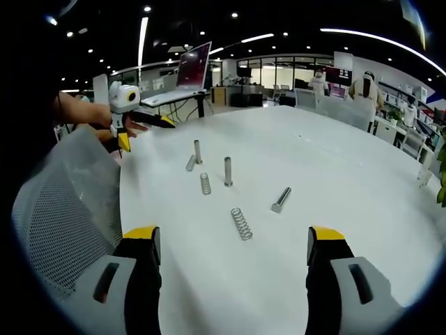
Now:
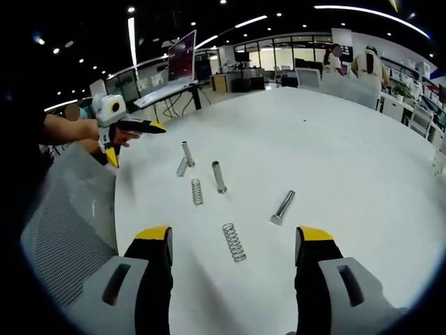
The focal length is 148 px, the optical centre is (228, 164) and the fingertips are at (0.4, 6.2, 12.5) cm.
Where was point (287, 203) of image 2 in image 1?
[284, 196]
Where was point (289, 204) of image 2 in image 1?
[286, 198]
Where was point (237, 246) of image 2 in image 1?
[245, 227]
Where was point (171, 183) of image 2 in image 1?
[180, 176]
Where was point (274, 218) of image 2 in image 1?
[274, 207]
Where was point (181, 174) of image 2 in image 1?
[190, 169]
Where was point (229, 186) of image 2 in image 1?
[234, 182]
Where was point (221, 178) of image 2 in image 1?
[230, 172]
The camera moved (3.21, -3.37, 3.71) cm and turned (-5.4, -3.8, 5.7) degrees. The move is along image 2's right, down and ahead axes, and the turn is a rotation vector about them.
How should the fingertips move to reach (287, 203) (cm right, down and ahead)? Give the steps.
Match in image 1: (284, 196)
Lens distortion: small
With the camera's turn undone = (284, 196) rotated by (5.4, 3.8, -5.7) degrees = (297, 176)
Shift in y = 176 - 203 = -27 px
Pixels from centre = 176 - 164 = 12 px
Depth = (focal length * move down - pixels from centre * move ahead) / shift = (148 * (-3.37) - 12 * 3.71) / (-27) = (-498.76 - 44.52) / (-27) = -543.28 / (-27) = 20.1 cm
Right of the camera ~ 8.6 cm
Down from the camera ~ 5.8 cm
From the fingertips = (right, down, depth) - fingertips = (8.6, 5.8, 20.1) - (0.4, 6.2, 12.5) = (8.2, -0.4, 7.6) cm
Between the fingers? no
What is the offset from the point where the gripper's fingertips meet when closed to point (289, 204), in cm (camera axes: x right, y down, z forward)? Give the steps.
Match in image 1: (286, 198)
Lens distortion: small
With the camera's turn undone = (286, 198) rotated by (5.4, 3.8, -5.7) degrees = (299, 178)
Shift in y = 178 - 204 = -26 px
Pixels from centre = 178 - 164 = 14 px
Depth = (focal length * move down - pixels from centre * move ahead) / shift = (148 * (-3.37) - 14 * 3.71) / (-26) = (-498.76 - 51.94) / (-26) = -550.7 / (-26) = 21.2 cm
Right of the camera ~ 9.5 cm
Down from the camera ~ 6.3 cm
From the fingertips = (right, down, depth) - fingertips = (9.5, 6.3, 21.2) - (0.4, 6.2, 12.5) = (9.1, 0.1, 8.7) cm
Between the fingers? no
